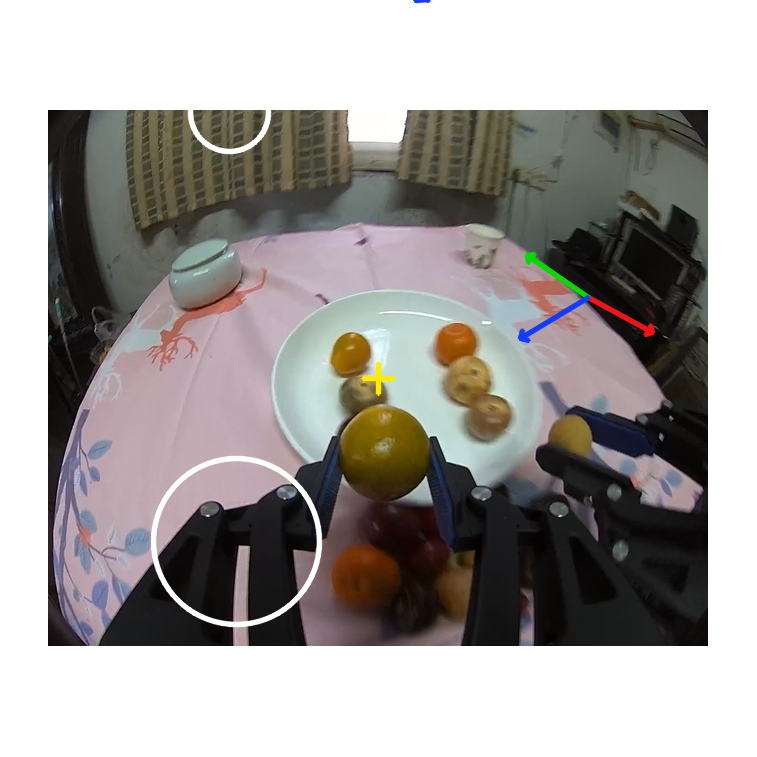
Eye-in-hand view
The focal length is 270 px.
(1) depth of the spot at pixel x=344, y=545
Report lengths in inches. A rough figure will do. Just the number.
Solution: 6
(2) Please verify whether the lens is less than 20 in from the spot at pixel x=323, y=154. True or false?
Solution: False
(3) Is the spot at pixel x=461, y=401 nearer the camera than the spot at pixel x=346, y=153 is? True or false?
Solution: True
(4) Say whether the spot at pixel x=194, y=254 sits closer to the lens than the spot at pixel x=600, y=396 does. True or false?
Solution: False
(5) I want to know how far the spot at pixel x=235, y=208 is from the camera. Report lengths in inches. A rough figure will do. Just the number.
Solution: 30
